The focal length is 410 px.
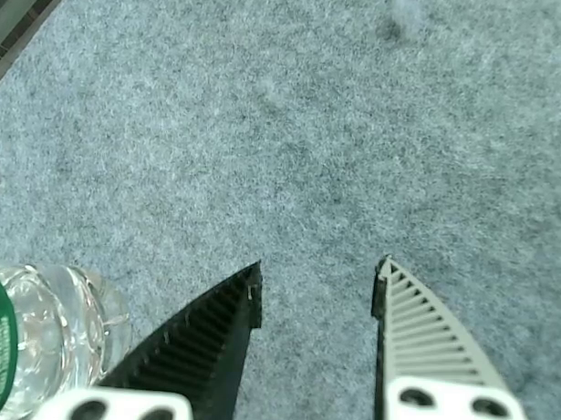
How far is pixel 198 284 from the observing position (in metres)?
0.19

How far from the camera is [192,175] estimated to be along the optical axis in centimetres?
20.0

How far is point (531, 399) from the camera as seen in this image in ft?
0.46

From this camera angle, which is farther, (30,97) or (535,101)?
(30,97)

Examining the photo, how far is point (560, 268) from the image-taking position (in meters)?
0.14

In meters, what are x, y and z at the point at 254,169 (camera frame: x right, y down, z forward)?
(-0.012, -0.019, 0.189)

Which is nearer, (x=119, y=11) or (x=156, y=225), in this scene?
(x=156, y=225)

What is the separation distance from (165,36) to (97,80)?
0.05 m

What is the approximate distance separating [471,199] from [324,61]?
8.7 cm

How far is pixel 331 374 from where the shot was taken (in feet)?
0.54

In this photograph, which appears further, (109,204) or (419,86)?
(109,204)

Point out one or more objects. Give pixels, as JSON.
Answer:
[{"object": "clear plastic bottle", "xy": [38, 331]}]

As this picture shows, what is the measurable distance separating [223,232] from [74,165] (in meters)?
0.10

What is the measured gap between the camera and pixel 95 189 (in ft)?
0.72

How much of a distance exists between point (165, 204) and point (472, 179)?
5.41 inches

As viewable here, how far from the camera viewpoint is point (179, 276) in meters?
0.19

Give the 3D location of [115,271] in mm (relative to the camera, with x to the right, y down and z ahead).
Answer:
(-82, 31, 207)

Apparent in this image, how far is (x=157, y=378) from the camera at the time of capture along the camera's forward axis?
0.08 m
